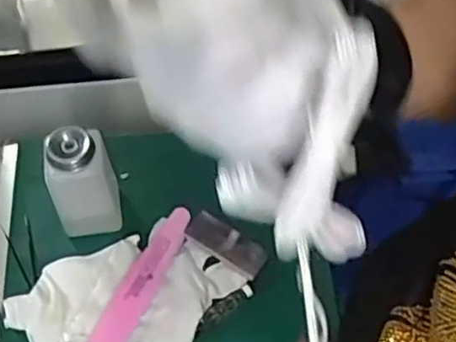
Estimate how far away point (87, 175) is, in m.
0.526
